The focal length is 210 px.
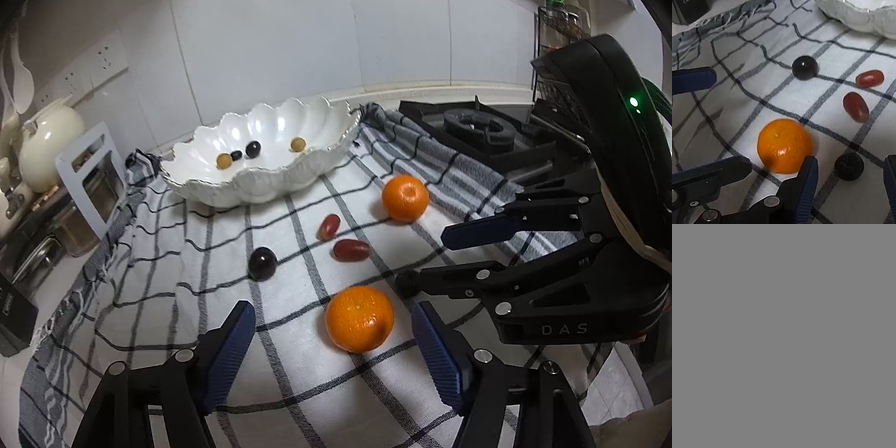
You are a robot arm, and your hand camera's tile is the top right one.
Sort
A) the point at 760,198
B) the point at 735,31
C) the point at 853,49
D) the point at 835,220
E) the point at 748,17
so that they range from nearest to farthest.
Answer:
the point at 835,220
the point at 760,198
the point at 853,49
the point at 735,31
the point at 748,17

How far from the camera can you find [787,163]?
6.10 inches

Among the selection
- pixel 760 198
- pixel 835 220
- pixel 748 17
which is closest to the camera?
pixel 835 220

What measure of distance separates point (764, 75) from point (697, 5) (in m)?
0.429

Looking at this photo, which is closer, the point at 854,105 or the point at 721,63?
the point at 854,105

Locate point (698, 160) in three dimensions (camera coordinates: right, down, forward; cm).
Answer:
(-9.5, 5.0, 21.5)

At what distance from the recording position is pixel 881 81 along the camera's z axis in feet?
0.640

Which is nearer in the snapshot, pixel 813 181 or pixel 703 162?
pixel 813 181

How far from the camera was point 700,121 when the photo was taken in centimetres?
24.7

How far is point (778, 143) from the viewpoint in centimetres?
15.7

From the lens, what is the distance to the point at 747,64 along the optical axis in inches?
10.61

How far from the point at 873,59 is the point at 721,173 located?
20.3 centimetres

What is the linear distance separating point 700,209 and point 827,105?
16.3 centimetres

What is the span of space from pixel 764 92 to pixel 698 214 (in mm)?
149

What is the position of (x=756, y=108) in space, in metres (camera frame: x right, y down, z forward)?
(-0.030, -0.004, 0.234)

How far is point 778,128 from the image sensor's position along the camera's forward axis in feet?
0.536

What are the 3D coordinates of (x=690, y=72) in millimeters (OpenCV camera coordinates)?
(-74, -28, 152)

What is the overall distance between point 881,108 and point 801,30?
18.6 cm

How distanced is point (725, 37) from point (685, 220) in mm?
286

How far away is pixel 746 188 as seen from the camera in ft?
0.589

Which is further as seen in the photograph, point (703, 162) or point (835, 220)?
point (703, 162)

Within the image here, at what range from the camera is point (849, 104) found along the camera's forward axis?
0.616 ft

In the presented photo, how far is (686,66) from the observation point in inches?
14.14
